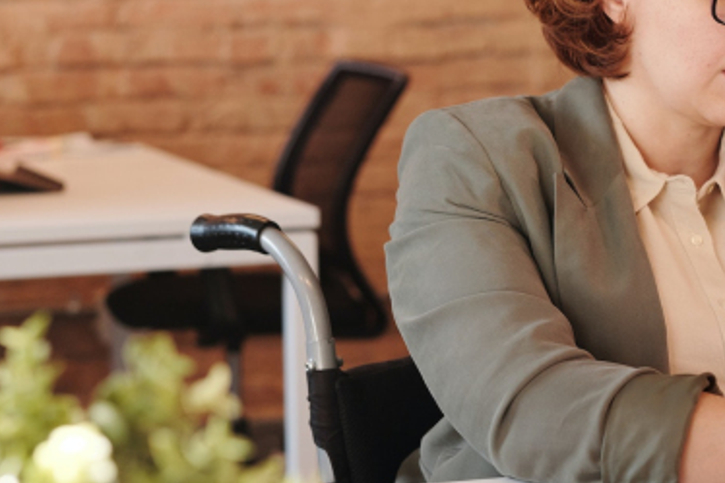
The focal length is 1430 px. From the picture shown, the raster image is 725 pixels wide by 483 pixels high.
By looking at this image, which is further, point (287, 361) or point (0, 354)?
point (0, 354)

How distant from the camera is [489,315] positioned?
3.86 ft

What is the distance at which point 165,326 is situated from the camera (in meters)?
3.02

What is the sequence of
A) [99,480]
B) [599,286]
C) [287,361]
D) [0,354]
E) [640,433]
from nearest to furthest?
[99,480] → [640,433] → [599,286] → [287,361] → [0,354]

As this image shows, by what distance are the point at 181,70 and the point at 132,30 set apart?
159 mm

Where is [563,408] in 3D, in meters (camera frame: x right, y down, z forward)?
(0.15, 0.13, 1.09)

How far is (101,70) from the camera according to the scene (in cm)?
369

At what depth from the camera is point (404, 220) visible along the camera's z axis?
1326 mm

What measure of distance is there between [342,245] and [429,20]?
0.92m

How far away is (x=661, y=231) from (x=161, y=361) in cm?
100

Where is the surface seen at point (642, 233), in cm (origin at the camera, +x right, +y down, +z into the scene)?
(27, -1, 138)

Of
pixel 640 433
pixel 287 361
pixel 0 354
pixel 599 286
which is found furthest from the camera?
pixel 0 354

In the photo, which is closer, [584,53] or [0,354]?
[584,53]

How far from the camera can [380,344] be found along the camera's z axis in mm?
3782

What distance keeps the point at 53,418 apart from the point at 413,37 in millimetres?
3430

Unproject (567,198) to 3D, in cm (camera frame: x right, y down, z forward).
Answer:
(19, -4, 131)

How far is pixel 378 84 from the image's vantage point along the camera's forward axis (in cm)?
317

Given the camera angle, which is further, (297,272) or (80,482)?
(297,272)

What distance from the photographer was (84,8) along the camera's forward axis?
3655 millimetres

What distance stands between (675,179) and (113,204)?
1281mm

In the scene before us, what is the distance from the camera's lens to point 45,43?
3659 millimetres

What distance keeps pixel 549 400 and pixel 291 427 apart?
1.16 m

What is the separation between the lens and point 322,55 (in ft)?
12.4
